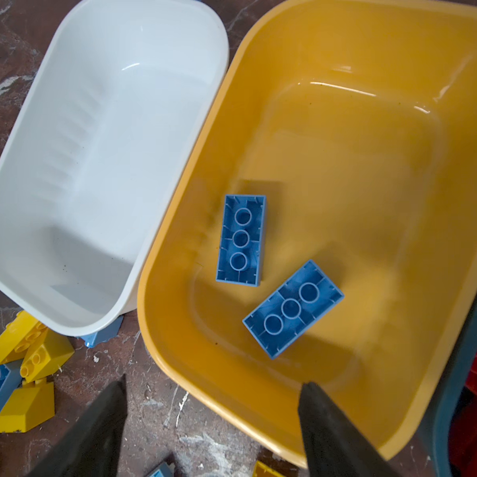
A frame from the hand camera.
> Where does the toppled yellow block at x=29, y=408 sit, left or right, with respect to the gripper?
Left.
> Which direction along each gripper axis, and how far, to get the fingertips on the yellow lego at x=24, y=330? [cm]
16.4cm left, then 9.1cm down, then 12.3cm forward.
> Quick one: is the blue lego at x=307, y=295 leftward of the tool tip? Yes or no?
No.
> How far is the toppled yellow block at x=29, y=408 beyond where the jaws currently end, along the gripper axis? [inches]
3.5in.
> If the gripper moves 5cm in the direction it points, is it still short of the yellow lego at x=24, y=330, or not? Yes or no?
Yes.
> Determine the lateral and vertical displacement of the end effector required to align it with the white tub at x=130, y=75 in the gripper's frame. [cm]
7.8cm left, then 10.5cm up.
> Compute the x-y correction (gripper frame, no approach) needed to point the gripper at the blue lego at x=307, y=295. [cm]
7.0cm right, then 2.8cm down.
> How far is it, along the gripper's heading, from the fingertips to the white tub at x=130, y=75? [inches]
10.3in.
